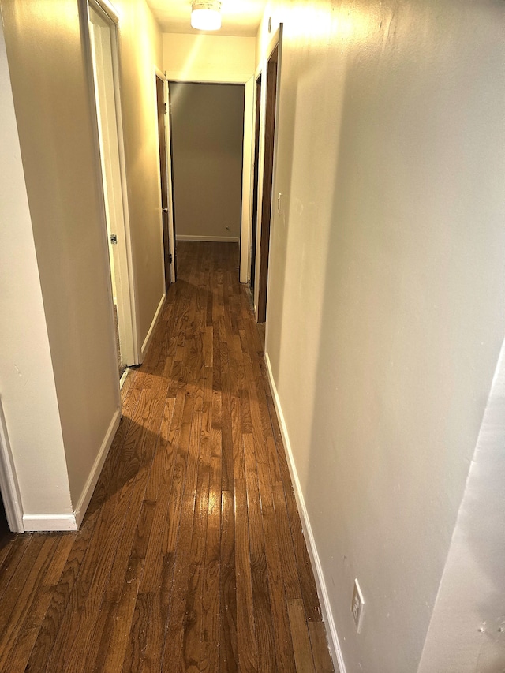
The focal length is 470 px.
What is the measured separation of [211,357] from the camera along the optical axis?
134 inches

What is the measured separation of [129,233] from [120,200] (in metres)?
0.20

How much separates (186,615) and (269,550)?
399 mm

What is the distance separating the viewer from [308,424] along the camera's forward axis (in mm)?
1836

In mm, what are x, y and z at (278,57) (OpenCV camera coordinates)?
(153, -1672, 2801)

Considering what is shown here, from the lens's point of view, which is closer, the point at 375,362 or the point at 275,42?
the point at 375,362

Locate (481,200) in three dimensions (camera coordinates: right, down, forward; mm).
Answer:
(323, -191, 659)

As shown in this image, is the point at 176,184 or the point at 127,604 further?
the point at 176,184

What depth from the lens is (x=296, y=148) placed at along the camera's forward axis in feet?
7.12

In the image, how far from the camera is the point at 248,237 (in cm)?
480

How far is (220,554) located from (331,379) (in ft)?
2.77

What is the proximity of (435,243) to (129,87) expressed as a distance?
2.72 metres

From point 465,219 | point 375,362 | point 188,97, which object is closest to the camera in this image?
point 465,219

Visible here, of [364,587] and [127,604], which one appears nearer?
[364,587]

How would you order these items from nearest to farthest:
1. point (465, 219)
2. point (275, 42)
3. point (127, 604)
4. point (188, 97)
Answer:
1. point (465, 219)
2. point (127, 604)
3. point (275, 42)
4. point (188, 97)

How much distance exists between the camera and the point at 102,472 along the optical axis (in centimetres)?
221

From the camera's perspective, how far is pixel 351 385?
1.27 metres

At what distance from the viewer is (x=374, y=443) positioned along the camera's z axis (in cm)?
108

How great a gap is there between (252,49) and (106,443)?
3.85 metres

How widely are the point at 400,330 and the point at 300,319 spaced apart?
109 centimetres

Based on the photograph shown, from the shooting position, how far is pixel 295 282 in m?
2.16

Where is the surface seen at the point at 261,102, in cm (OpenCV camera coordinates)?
(7, -188, 375)

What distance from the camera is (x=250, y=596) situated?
5.35ft
